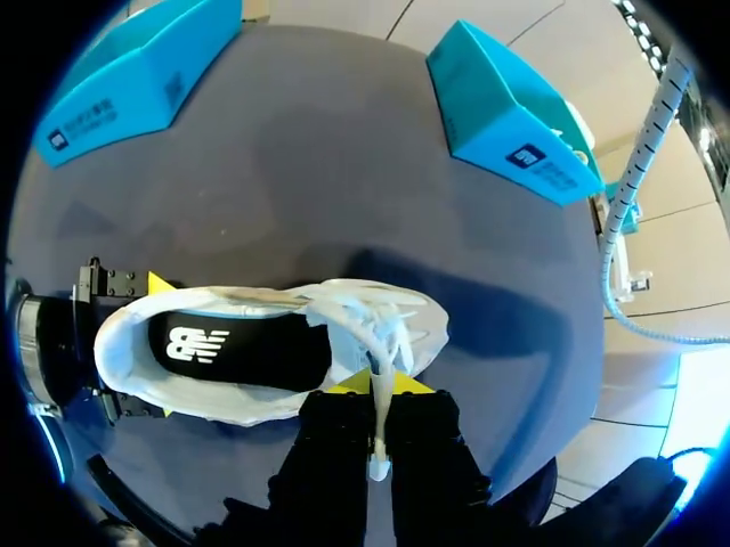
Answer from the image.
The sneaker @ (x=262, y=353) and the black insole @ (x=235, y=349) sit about 2.3 cm from each other.
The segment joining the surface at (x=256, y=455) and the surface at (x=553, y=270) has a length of 56.3 cm.
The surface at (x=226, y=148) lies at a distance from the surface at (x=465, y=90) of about 33.9 cm.
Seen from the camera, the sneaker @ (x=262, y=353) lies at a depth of 16.7 cm.
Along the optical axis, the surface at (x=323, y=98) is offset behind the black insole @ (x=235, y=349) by 9.3 cm.
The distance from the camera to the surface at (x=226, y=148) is 20.1 cm.
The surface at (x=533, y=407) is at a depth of 33.4 cm.
